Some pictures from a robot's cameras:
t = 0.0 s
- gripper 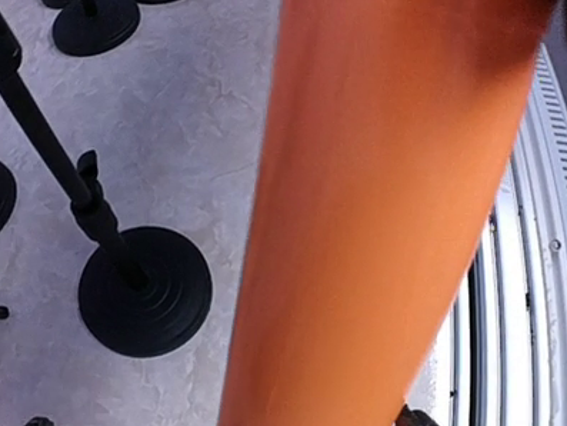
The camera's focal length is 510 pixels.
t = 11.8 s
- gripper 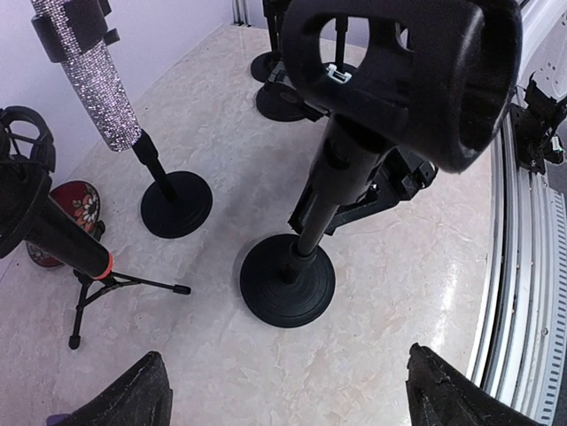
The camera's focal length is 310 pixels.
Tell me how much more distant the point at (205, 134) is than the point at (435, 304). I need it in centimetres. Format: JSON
{"estimate_cm": 16.5}
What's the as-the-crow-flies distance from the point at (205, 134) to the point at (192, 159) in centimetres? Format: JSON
{"estimate_cm": 5.9}
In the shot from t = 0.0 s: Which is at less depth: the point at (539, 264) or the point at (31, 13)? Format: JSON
{"estimate": "point at (539, 264)"}
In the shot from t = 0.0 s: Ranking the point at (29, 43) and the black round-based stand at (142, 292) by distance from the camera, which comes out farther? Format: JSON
{"estimate": "point at (29, 43)"}
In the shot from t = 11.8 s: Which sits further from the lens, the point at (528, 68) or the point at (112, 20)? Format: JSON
{"estimate": "point at (528, 68)"}
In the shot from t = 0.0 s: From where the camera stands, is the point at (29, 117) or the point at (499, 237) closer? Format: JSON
{"estimate": "point at (29, 117)"}
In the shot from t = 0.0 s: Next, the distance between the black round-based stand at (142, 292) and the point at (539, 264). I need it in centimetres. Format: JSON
{"estimate_cm": 34.1}
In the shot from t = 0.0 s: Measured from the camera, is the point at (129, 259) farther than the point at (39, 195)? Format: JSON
{"estimate": false}
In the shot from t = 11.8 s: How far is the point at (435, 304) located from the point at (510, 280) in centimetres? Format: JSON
{"estimate_cm": 13.4}
